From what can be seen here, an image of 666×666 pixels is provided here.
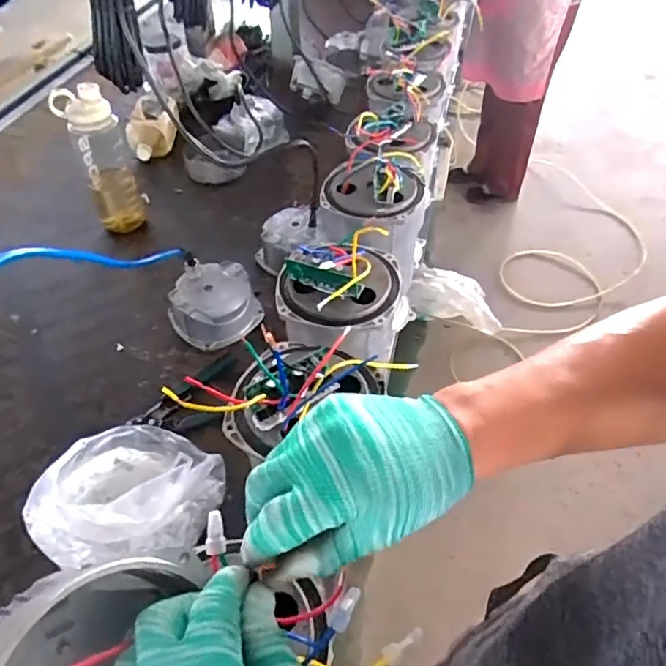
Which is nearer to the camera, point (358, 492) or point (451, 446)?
point (358, 492)

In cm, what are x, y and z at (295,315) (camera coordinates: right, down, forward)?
(-3.9, -1.8, 56.9)

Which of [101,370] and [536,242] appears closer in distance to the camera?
[101,370]

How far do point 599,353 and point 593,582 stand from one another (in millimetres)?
146

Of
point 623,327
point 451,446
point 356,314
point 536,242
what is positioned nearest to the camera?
point 451,446

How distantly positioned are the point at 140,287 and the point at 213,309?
6.67 inches

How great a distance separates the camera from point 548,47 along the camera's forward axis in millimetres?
1952

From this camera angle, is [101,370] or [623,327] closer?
[623,327]

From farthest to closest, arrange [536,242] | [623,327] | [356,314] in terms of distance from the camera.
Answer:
[536,242]
[356,314]
[623,327]

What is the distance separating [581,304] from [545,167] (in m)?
0.910

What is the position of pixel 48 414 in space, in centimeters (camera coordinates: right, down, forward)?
(-39.1, 11.2, 75.0)

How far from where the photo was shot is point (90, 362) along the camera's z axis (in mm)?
808

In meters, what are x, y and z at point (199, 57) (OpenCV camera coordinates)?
(-0.344, -0.711, 1.406)

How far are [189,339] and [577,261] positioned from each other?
180.9 cm

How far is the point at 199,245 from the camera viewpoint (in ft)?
3.440

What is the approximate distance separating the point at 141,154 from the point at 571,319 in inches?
62.04

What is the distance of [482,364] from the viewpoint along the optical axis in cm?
191.1

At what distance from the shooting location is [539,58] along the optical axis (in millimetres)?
2016

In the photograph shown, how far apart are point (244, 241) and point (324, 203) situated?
1.200 feet

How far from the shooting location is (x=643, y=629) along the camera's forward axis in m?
0.234

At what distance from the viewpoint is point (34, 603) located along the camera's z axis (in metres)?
0.258

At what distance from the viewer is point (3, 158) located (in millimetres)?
1238

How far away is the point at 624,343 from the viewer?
359 millimetres
